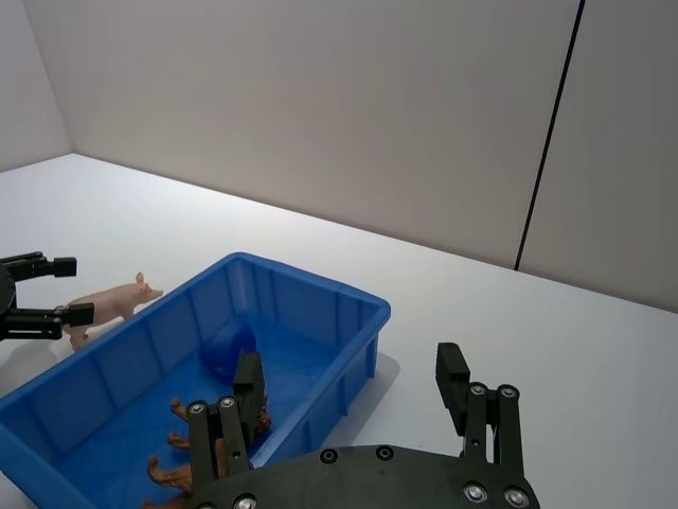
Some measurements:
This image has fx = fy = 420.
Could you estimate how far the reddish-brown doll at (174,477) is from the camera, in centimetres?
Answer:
28 cm
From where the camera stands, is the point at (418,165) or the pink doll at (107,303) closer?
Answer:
the pink doll at (107,303)
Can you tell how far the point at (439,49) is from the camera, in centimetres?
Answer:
46 cm
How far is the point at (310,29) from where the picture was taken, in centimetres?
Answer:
53 cm
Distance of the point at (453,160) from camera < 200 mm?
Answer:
no
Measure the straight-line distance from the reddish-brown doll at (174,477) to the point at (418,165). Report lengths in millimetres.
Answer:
427 mm
